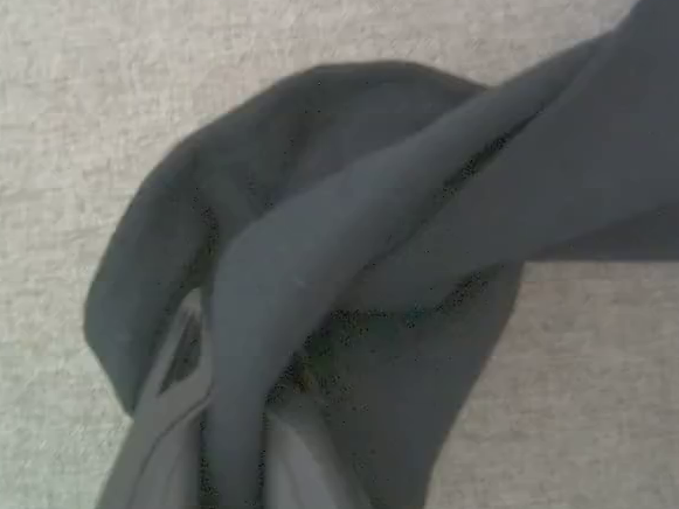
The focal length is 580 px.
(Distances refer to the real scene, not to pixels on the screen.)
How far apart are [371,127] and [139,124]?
0.052 m

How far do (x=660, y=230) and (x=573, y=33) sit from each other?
4.7 cm

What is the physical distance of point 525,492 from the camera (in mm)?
119

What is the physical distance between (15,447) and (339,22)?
118 millimetres

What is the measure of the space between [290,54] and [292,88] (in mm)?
12

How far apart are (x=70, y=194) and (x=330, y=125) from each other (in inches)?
2.38

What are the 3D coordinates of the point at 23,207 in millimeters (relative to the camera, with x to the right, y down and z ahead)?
(-72, -10, 122)

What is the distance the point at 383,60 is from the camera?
0.130 metres

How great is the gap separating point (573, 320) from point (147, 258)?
0.281 feet

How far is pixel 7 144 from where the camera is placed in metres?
0.125

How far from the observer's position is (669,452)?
0.122m

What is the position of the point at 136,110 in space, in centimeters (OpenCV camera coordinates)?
(-4.7, -3.3, 12.7)

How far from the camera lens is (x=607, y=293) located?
0.409 ft

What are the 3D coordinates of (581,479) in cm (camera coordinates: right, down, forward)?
(4.6, 4.3, 12.0)

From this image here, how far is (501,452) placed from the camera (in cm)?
12.0

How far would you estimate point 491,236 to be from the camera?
118mm

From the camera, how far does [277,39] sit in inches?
5.16

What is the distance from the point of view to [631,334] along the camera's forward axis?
12.4cm
